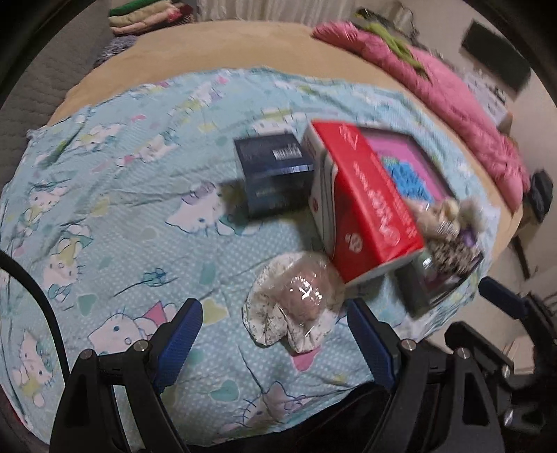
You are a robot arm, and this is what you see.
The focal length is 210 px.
Of the spot at pixel (187,231) and the spot at pixel (193,400), which is a longer way from the camera? Reply in plain English.
I'd go with the spot at pixel (187,231).
How far is the bagged plush toy at (296,303) from where the picture was taken? Reply in plain English.
Estimated at 0.175 meters.
Looking at this photo, what's the depth of the spot at pixel (247,243)? Reply in plain English.
About 0.235 meters from the camera.
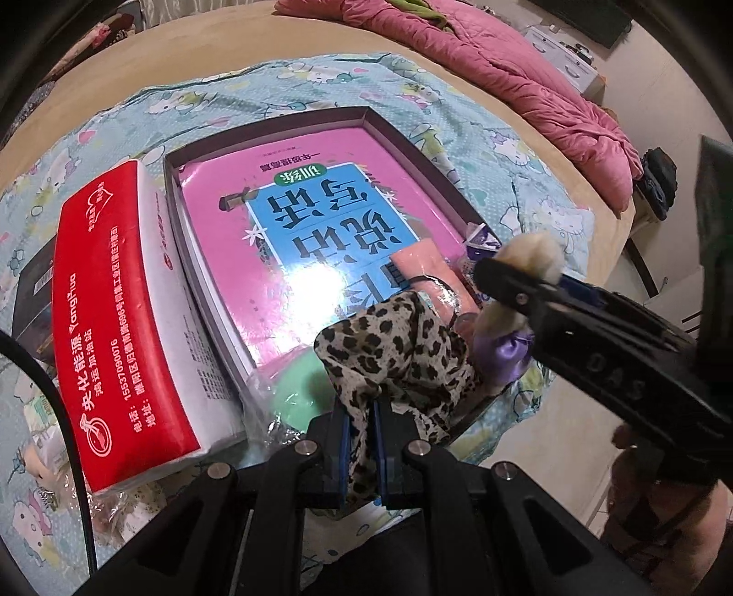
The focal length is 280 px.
Of the leopard-print cloth at (399,353) and the purple packet at (479,234), which is a longer way from the camera? Reply in plain English.
I'd go with the purple packet.
How far is the dark shallow box at (394,133) from where the picture was taken? Reply in plain English.
Estimated at 0.250 meters.
Looking at this photo, what's the depth of the bear at (532,257)? Reply in plain English.
About 0.116 meters from the camera.
